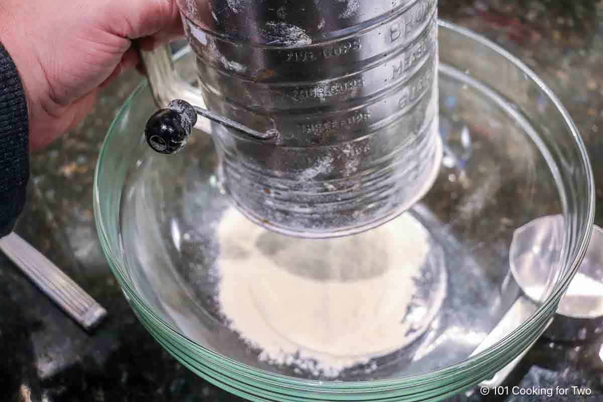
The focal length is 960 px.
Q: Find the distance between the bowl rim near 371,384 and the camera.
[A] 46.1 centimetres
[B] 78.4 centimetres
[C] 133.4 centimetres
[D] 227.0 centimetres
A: A
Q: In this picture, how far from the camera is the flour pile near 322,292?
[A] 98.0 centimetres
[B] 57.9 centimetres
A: B
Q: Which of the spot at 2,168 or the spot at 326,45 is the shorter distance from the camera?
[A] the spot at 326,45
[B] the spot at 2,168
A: A
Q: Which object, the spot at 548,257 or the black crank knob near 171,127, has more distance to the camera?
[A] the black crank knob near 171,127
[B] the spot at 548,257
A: B
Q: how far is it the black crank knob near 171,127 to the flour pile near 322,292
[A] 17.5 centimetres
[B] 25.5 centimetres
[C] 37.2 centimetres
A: A
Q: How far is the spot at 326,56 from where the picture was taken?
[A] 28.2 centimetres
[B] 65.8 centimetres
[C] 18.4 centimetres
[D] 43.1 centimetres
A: D
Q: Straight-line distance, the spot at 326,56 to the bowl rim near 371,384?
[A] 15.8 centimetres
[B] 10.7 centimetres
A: A
